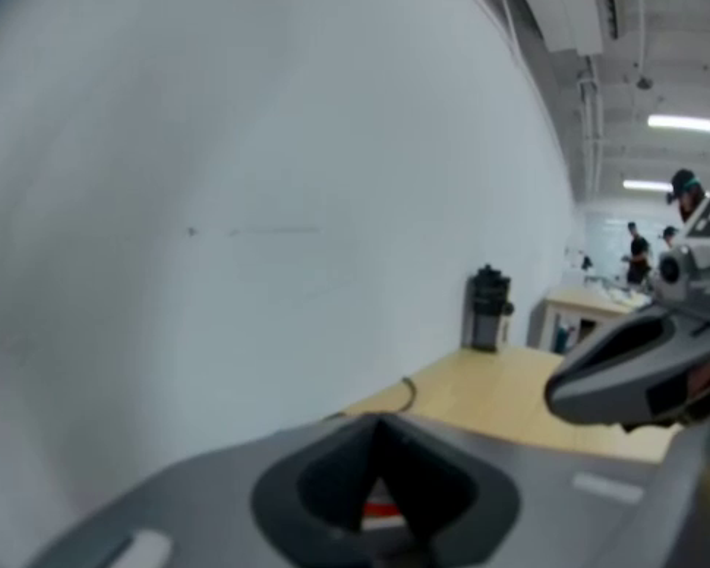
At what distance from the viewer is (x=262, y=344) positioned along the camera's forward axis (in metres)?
0.221

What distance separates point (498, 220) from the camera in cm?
55.8

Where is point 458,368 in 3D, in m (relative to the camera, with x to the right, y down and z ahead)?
(0.207, 0.168, 0.392)

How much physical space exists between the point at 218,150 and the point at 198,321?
16.0 centimetres

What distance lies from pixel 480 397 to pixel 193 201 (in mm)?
446

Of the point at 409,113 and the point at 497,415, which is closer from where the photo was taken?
the point at 497,415

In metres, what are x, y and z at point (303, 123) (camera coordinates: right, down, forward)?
(-0.061, -0.183, 0.224)

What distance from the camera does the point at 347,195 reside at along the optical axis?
0.882 ft

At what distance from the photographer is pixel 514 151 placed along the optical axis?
2.079ft

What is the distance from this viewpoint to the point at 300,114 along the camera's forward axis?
8.67 inches

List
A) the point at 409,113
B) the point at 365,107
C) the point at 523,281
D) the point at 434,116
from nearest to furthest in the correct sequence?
the point at 365,107 < the point at 409,113 < the point at 434,116 < the point at 523,281

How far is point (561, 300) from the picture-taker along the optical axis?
2.795 ft

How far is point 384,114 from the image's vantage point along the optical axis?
289 millimetres

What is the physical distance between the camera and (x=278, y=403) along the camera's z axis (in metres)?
0.232

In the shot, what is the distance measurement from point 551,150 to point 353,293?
1.926m

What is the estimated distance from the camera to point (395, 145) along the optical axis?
308 mm

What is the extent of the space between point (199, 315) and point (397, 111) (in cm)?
38.5

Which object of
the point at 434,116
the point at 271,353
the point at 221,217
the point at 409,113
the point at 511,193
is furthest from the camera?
the point at 511,193

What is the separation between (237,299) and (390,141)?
0.297 meters

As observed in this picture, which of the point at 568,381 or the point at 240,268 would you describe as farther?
the point at 240,268

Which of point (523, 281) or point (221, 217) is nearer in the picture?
point (221, 217)

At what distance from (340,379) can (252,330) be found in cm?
13.9

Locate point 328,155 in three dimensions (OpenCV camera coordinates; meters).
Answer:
(-0.033, -0.153, 0.248)
